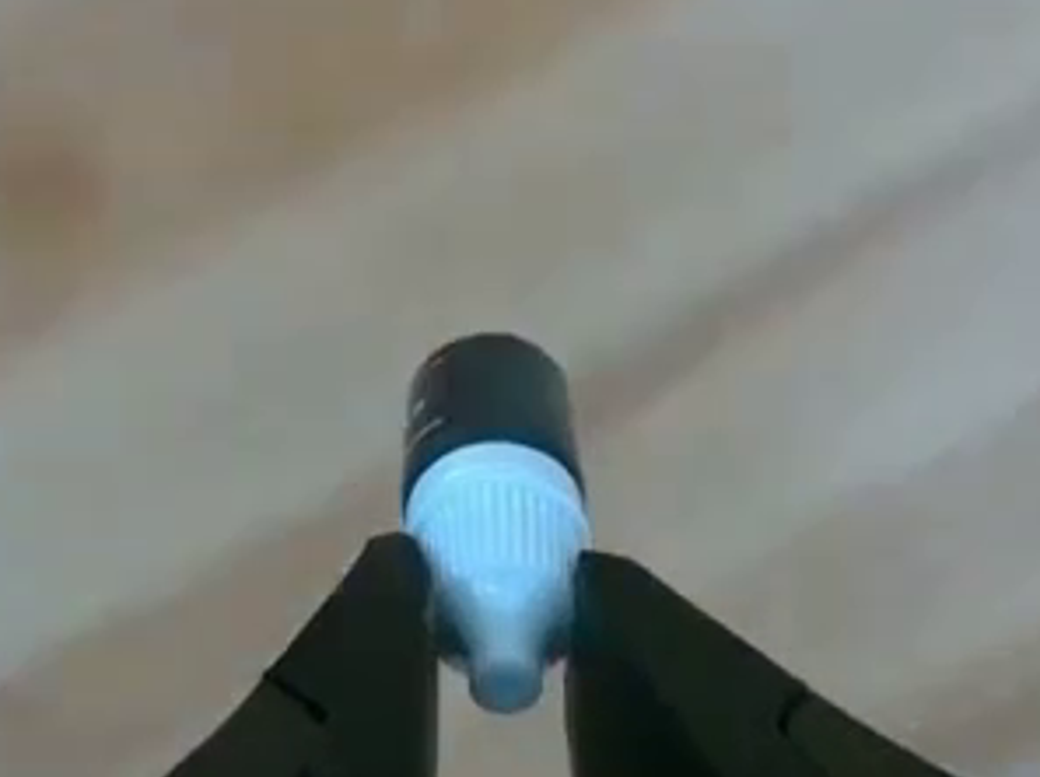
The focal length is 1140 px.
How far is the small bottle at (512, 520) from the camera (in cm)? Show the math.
Actual span ≈ 1.6 cm
Edges: (414, 537), (583, 508)
Span in pixels = √((583 - 414)² + (537 - 508)²) = 171 px
Distance from the camera = focal length · actual span / span in pixels = 1140 · 1.6 / 171 = 10.7 cm
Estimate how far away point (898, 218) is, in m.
0.167
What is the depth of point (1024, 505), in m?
0.190
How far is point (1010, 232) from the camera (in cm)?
16.9
